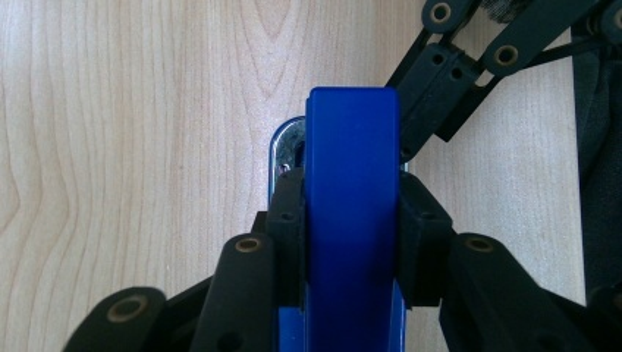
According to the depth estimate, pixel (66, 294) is 0.142 meters from the camera.
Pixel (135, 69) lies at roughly 0.150 meters from the camera.
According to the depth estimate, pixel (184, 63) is 0.148 meters from the camera.
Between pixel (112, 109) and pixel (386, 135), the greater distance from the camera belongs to pixel (112, 109).
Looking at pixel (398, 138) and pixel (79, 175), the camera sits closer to pixel (398, 138).
